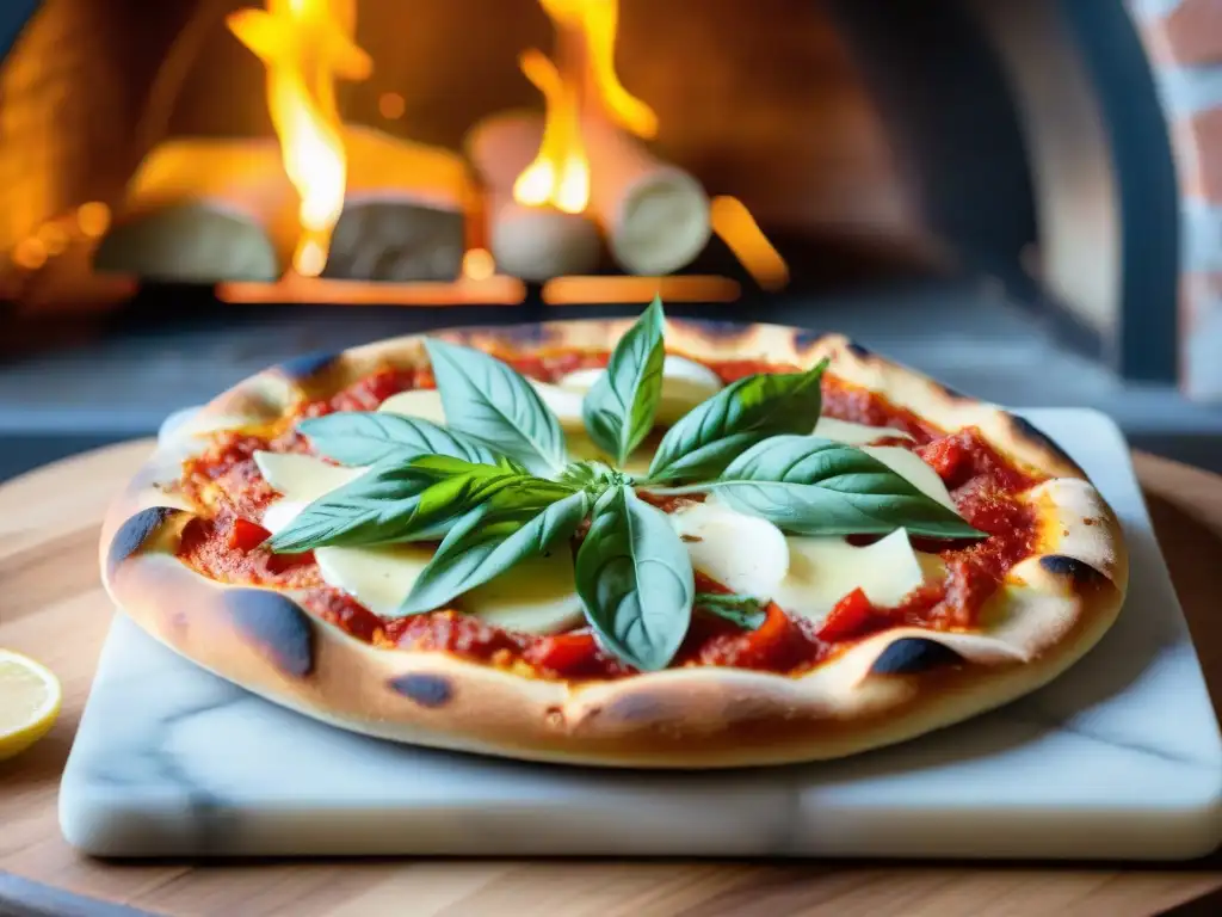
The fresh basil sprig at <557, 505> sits 686 millimeters from the camera.
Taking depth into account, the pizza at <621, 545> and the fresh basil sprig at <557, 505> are 24 millimeters apart.
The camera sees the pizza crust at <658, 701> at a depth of 629 millimeters.
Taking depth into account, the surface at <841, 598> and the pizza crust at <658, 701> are 81 millimeters apart.
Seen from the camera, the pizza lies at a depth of 675 millimeters.
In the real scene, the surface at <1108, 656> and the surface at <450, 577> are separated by 188 millimeters, point to point.
